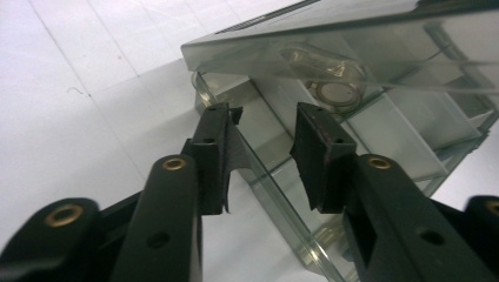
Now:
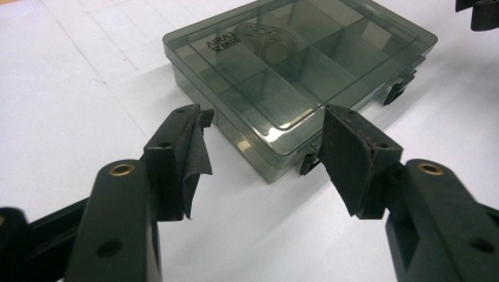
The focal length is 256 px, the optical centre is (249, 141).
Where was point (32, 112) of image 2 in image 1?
out of view
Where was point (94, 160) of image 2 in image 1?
hidden
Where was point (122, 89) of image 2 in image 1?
[117, 109]
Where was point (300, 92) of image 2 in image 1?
hidden
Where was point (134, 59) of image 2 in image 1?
[134, 57]
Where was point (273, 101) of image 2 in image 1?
hidden
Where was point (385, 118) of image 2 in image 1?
hidden
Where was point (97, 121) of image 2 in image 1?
[80, 161]
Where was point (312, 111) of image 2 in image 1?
hidden
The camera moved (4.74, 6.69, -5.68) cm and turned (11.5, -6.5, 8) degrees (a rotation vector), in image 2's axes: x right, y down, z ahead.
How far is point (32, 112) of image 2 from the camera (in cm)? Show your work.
Same point in image 1: out of view, so can't triangulate
Estimated depth ~ 19.8 cm
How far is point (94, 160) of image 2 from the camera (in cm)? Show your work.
Same point in image 1: hidden, so can't triangulate
Estimated depth ~ 18.3 cm
